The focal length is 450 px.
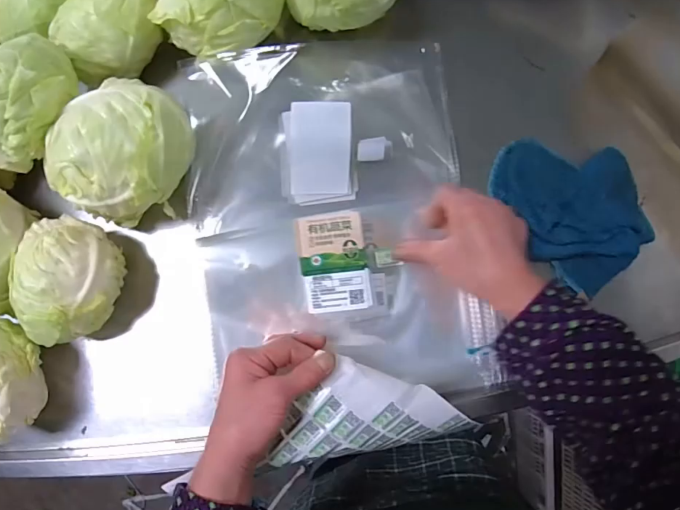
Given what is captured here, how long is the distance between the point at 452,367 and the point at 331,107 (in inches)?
10.59

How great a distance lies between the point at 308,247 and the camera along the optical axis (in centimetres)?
40.6

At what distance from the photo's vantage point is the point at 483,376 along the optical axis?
0.411m

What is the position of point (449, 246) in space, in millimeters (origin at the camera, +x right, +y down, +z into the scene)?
(92, -8, 367)

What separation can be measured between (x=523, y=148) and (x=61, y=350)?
1.804 feet

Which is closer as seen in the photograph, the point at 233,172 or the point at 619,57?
the point at 233,172

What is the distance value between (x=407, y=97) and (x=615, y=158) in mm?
258

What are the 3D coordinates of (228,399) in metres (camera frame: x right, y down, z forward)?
(-0.085, 0.108, 0.319)

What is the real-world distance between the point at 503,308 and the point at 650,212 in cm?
31.6

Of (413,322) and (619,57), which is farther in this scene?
(619,57)

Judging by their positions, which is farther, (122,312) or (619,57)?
(619,57)

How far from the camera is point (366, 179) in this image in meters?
0.522

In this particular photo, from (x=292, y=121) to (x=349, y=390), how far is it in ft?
0.790

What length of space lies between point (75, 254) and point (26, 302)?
6.3 cm

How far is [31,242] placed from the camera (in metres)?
0.322

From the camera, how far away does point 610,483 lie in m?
0.261

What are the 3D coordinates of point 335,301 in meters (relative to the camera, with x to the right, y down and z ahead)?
(-0.004, 0.043, 0.409)

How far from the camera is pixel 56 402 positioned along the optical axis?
399 mm

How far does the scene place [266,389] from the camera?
0.315 meters

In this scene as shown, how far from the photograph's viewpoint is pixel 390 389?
354 millimetres

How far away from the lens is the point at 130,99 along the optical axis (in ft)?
1.060
